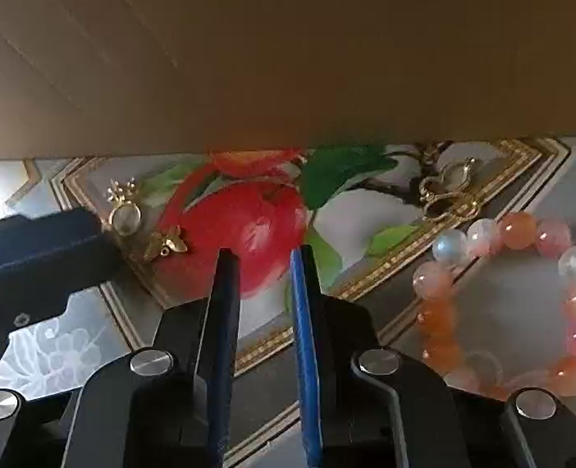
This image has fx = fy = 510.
> Taking the point at (505, 117) as the reference, how far behind it is the point at (171, 154) in depth in cm?
~4.7 centimetres
> the camera and the point at (332, 315) more than 6 centimetres apart? (yes/no)
yes
> Find the distance between the point at (465, 4) and the camera. Measure in cm.
~8.8 centimetres
